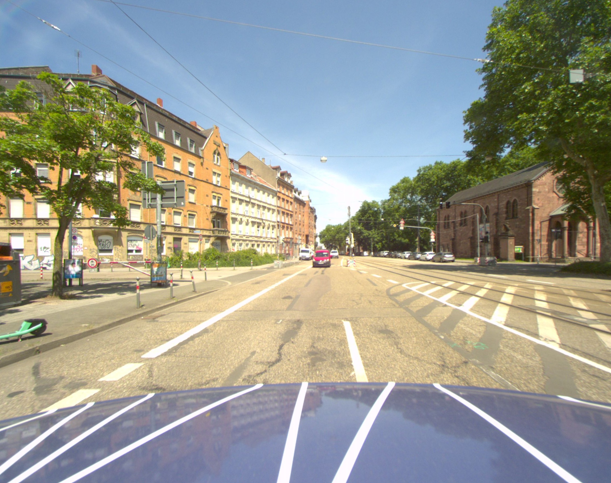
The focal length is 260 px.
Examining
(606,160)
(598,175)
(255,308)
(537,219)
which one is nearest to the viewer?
(255,308)

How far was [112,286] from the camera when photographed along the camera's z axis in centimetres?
1238

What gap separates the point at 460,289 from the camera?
9724 mm

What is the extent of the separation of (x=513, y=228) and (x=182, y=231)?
42656mm

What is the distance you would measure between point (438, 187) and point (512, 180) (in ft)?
78.8

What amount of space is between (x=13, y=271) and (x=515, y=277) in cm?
2016

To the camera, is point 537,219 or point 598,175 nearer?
point 598,175

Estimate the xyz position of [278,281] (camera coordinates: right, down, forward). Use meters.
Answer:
(-1.57, 2.32, 14.52)

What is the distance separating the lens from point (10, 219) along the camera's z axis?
79.5ft

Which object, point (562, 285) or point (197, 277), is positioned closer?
point (562, 285)

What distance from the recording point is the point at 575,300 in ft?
24.5

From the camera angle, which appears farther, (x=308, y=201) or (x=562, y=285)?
(x=308, y=201)

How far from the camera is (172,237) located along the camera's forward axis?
1243 inches

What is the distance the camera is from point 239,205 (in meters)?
43.9

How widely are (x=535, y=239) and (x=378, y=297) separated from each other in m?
32.9

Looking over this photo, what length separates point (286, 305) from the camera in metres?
8.20

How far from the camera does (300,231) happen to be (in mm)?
69107

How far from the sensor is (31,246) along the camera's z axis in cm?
2426

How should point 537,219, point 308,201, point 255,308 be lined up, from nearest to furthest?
point 255,308 → point 537,219 → point 308,201

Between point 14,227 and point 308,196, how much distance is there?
191 feet

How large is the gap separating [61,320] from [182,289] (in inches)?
202

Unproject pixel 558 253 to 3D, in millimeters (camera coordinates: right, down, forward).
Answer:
(30283, 1482, 30857)

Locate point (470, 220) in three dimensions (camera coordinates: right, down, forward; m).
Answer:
(25.82, -3.23, 40.41)
